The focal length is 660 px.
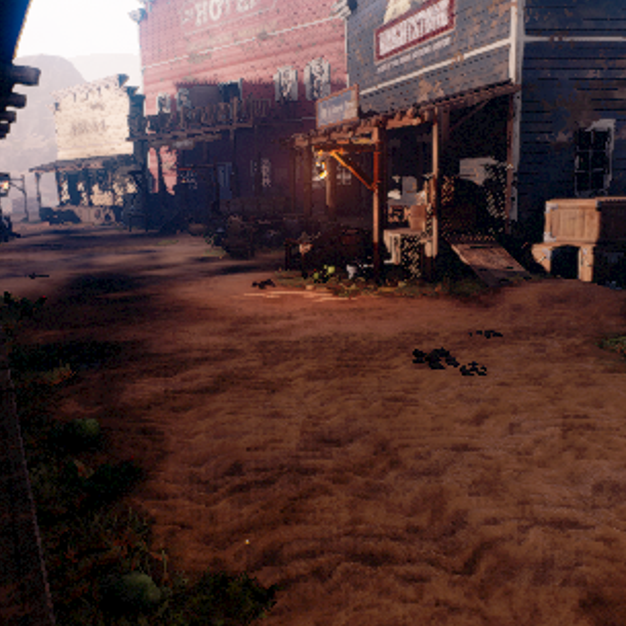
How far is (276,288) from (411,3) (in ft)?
30.5

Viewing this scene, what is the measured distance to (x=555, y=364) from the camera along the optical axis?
8560 mm

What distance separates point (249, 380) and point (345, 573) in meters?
4.24

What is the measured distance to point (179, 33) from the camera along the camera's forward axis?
35.6 meters

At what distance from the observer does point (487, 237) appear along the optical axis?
47.8 ft

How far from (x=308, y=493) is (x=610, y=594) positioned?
221cm

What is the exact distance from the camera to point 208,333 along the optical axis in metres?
10.7

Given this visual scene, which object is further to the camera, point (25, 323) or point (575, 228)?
point (575, 228)

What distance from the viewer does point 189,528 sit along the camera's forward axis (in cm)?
478

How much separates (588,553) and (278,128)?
28.3 metres

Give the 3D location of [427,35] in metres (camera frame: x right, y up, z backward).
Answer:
(2.95, 7.23, -17.47)

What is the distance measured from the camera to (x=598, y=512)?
491 cm

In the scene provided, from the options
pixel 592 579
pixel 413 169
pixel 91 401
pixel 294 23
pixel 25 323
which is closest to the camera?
pixel 592 579

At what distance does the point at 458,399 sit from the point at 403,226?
34.9 ft

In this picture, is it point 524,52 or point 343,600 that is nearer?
point 343,600

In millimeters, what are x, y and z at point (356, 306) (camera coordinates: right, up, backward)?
(780, 109, -12478)

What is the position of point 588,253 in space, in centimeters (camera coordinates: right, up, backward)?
(551, 119, -1365)

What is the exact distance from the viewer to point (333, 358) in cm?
914

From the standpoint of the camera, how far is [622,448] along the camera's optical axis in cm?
597

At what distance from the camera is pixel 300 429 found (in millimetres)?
6557

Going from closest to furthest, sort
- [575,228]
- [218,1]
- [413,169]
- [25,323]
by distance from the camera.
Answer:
[25,323] → [575,228] → [413,169] → [218,1]

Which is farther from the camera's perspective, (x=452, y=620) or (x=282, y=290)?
(x=282, y=290)

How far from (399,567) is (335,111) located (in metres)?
16.4
